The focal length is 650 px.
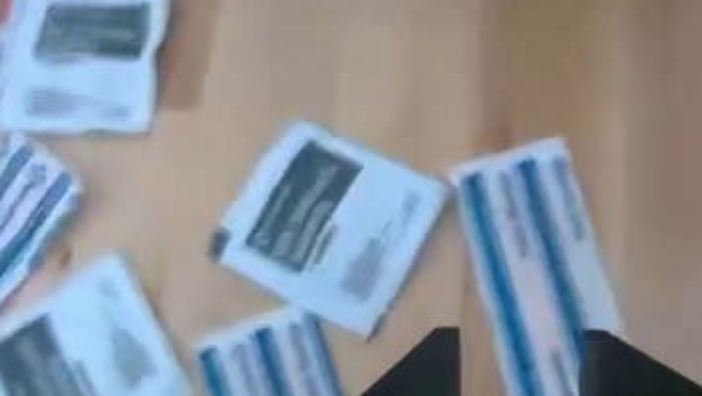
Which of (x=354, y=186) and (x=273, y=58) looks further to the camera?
(x=273, y=58)

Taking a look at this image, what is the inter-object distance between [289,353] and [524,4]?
0.418ft

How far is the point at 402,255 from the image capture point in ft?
0.604

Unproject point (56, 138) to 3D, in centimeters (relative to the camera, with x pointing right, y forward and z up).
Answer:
(-9.3, 22.7, 1.8)

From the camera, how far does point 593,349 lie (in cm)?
9.2

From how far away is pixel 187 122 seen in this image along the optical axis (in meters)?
0.217

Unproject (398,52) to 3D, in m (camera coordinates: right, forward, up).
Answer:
(0.016, 0.207, 0.045)

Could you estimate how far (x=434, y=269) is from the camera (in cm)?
18.1

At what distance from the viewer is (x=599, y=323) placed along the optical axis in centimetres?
16.4

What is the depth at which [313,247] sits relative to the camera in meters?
0.191

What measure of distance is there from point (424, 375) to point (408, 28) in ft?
0.481

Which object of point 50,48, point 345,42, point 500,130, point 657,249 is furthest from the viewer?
point 50,48

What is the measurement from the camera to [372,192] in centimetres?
19.2

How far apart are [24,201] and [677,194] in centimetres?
19.8

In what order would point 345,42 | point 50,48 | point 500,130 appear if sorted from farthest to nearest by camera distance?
1. point 50,48
2. point 345,42
3. point 500,130

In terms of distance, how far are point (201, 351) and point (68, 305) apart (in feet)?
0.147

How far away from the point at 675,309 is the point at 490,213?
57 mm

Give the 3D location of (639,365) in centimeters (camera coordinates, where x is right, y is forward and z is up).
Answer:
(3.9, 8.2, -2.3)

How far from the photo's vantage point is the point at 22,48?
0.787 ft

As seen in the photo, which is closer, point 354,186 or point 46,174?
point 354,186

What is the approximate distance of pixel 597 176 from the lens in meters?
0.178

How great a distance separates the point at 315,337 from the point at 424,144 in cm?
6.5

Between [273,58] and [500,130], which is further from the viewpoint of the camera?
[273,58]
